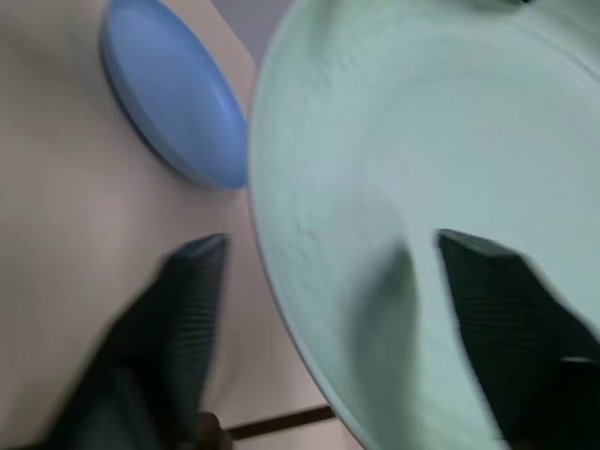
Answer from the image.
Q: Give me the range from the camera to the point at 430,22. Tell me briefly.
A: The point at 430,22 has a depth from the camera of 14 cm.
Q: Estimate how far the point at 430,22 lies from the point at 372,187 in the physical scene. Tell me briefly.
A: The real-world distance between the point at 372,187 and the point at 430,22 is approximately 8 cm.
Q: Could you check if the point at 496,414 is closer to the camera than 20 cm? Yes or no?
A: yes
